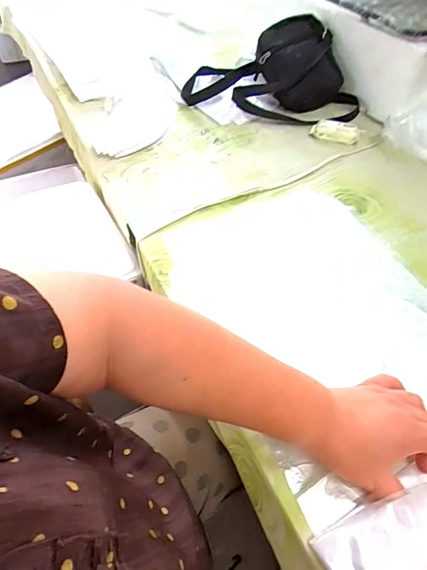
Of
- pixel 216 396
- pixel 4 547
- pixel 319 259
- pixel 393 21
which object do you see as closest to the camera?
pixel 4 547

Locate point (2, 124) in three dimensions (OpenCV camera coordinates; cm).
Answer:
(-80.9, -61.6, 134.7)

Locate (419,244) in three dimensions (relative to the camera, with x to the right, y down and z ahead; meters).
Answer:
(0.314, -0.062, 0.534)

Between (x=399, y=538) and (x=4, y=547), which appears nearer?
(x=4, y=547)

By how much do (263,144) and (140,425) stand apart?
553mm

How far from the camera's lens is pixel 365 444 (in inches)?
11.65

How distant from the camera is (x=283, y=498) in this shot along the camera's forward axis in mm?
331

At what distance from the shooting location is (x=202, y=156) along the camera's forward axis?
0.661 meters

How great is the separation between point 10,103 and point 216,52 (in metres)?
0.861

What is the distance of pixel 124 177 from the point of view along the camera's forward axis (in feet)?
2.090

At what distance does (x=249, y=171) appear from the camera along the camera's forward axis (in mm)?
639

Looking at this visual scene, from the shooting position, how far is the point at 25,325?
20.5 centimetres

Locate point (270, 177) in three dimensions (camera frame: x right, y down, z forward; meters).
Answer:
(0.103, -0.193, 0.631)

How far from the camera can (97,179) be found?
655mm

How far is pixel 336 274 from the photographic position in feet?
1.643

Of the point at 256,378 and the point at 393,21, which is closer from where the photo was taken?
the point at 256,378

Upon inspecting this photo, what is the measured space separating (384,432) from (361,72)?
27.87 inches

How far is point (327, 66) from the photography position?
723 mm

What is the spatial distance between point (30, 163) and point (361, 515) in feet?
4.935

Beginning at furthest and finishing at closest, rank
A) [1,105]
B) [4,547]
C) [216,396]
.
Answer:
[1,105]
[216,396]
[4,547]

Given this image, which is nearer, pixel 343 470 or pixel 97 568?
pixel 97 568

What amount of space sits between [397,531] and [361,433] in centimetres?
8.2

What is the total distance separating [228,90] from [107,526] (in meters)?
0.766
